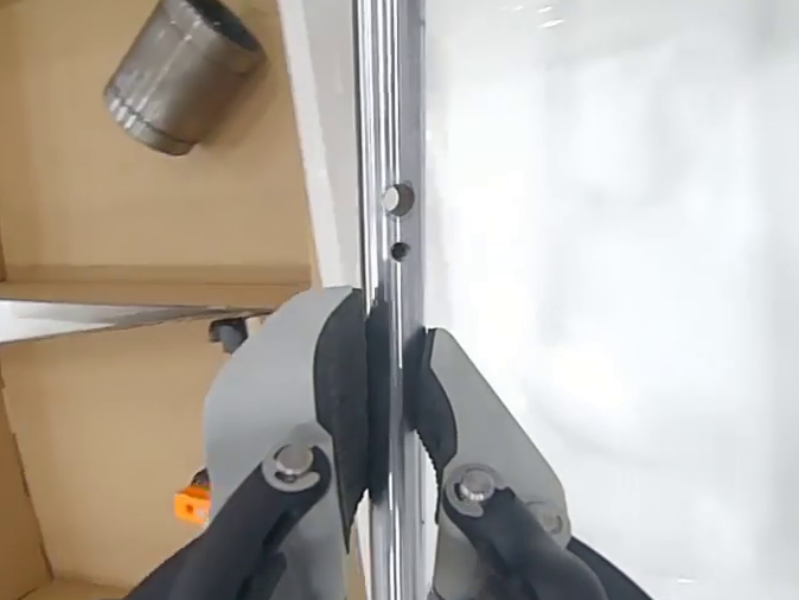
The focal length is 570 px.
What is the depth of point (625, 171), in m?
0.244
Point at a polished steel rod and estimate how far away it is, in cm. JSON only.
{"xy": [390, 166], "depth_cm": 11.9}
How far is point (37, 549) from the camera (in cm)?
45.3
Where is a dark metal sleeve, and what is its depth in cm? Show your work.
Position in the image: (183, 66)
Opposite edges: (138, 142), (228, 7)
Size in the image = √((228 - 138)² + (142 - 7)²) = 162 px
Physical size ≈ 8.3 cm
Depth = focal length · physical size / size in the image = 570 · 8.3 / 162 = 29.2 cm
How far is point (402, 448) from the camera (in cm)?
12.9
